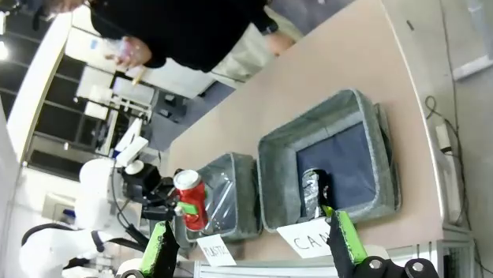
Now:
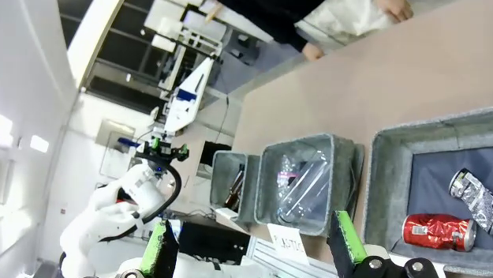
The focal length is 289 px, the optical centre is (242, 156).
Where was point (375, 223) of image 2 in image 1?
[274, 210]
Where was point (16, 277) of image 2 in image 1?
out of view
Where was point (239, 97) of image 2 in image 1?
[173, 155]
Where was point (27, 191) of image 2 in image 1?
out of view
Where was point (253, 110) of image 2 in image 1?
[178, 155]
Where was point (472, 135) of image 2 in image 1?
[335, 121]
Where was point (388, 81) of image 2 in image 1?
[274, 103]
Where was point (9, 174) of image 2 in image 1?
out of view
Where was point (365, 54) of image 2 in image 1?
[256, 86]
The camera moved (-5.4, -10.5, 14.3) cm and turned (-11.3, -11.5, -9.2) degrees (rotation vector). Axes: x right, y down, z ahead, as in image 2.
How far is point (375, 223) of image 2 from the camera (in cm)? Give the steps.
In image 1: (274, 210)
Lens distortion: too large to triangulate
Depth by eye: about 47.9 cm
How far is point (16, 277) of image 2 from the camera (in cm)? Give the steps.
In image 1: out of view, so can't triangulate
Depth by eye: about 291.1 cm
